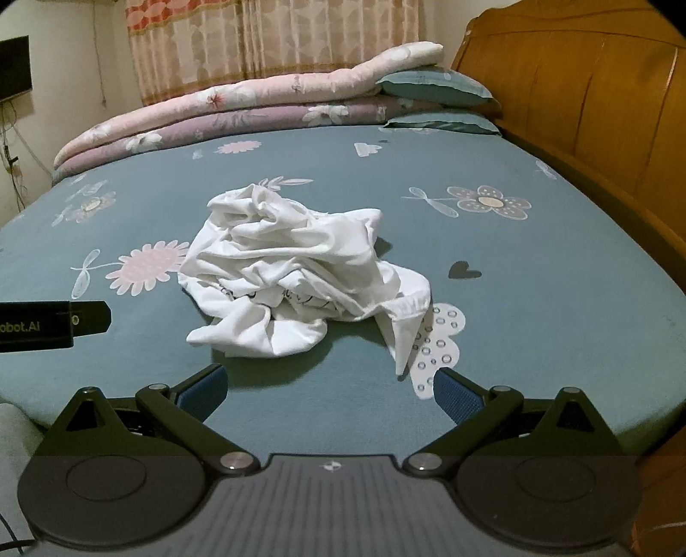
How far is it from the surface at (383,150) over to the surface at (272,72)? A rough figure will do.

2.00m

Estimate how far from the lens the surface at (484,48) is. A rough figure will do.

1.03m

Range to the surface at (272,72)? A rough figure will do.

2.08m

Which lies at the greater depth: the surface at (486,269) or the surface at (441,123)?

The surface at (441,123)

